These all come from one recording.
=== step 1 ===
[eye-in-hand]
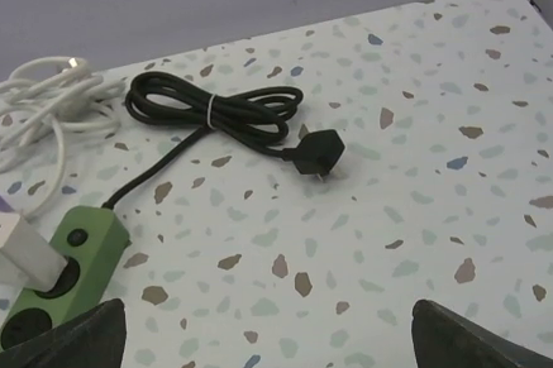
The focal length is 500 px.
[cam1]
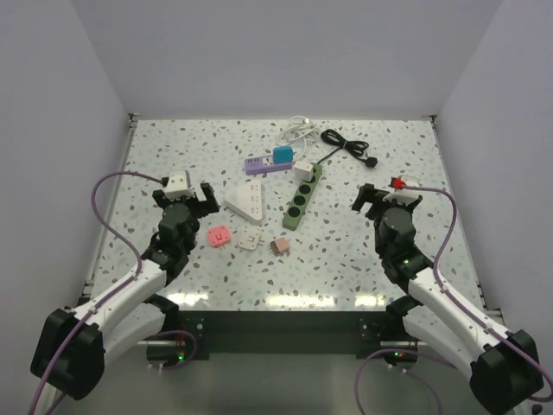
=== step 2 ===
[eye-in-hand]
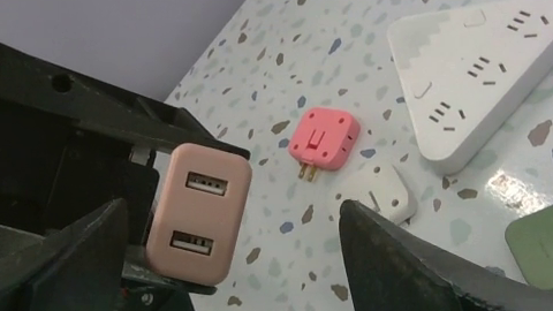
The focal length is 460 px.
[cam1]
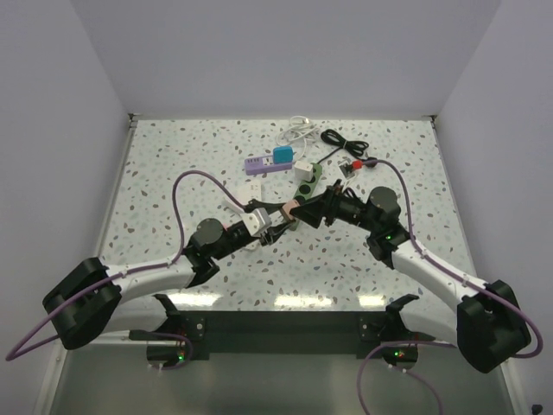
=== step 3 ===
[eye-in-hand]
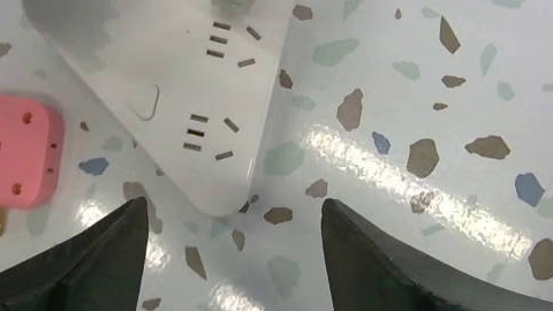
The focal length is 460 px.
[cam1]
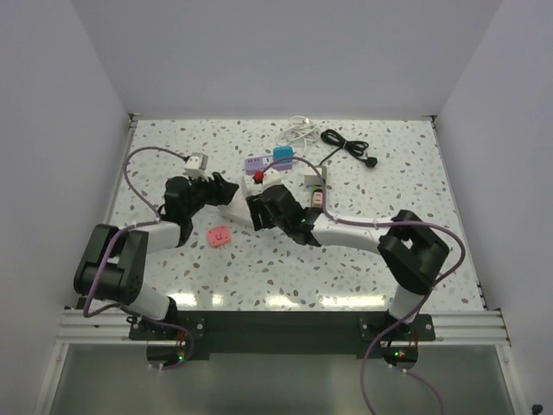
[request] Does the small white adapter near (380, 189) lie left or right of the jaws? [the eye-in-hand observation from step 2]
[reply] right
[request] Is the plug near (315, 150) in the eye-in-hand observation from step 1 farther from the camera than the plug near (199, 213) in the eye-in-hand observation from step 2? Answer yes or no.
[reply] yes
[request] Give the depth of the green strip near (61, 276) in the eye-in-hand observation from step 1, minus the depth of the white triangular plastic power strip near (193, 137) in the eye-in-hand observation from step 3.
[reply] 6.6 inches
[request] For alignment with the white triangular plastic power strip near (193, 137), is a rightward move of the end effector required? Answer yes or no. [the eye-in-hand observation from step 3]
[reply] no
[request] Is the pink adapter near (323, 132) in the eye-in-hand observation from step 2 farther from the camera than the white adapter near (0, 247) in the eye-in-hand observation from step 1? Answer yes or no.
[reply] yes
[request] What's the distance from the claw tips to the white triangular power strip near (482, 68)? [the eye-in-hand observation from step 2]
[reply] 10.3 inches
